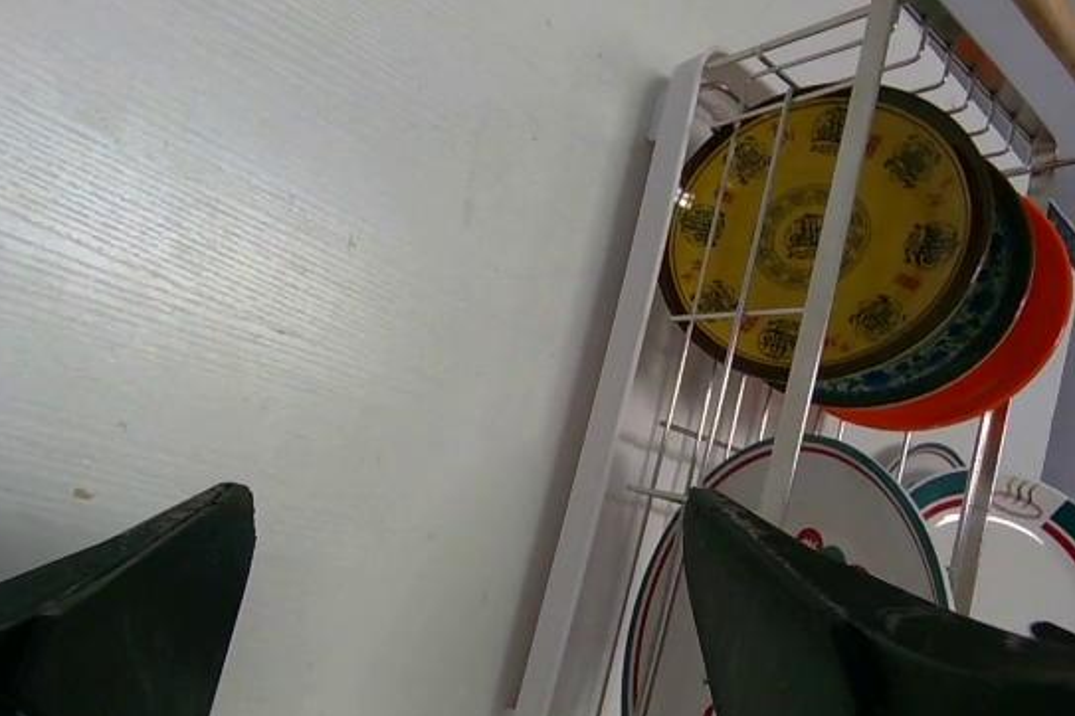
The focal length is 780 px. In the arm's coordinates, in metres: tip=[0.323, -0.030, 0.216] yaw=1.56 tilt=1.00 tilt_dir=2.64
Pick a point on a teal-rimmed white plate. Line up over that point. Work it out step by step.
Teal-rimmed white plate: at (852, 513)
Where the gripper would land: (184, 439)
Error right in the image ≈ 0.217 m
Error up in the image ≈ -0.028 m
Image right, in the arm's axes = (cos(yaw), sin(yaw)) = (cos(1.56), sin(1.56)) = (0.011, 1.000)
Image up, in the arm's axes = (-sin(yaw), cos(yaw)) = (-1.000, 0.011)
Move = error right * image right + error up * image up = 0.217 * (0.011, 1.000) + (-0.028) * (-1.000, 0.011) = (0.030, 0.217) m
Target = tip + move = (0.323, -0.030) + (0.030, 0.217) = (0.353, 0.187) m
Distance to move = sqrt(0.030^2 + 0.217^2) = 0.219 m
Already lined up (within 0.02 m)? 0.219 >= 0.02, so no
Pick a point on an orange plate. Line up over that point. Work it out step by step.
Orange plate: at (1024, 351)
Where the gripper would land: (184, 439)
Error right in the image ≈ 0.354 m
Error up in the image ≈ 0.041 m
Image right, in the arm's axes = (cos(yaw), sin(yaw)) = (cos(1.56), sin(1.56)) = (0.011, 1.000)
Image up, in the arm's axes = (-sin(yaw), cos(yaw)) = (-1.000, 0.011)
Move = error right * image right + error up * image up = 0.354 * (0.011, 1.000) + 0.041 * (-1.000, 0.011) = (-0.037, 0.354) m
Target = tip + move = (0.323, -0.030) + (-0.037, 0.354) = (0.286, 0.324) m
Distance to move = sqrt((-0.037)^2 + 0.354^2) = 0.356 m
Already lined up (within 0.02 m)? 0.356 >= 0.02, so no
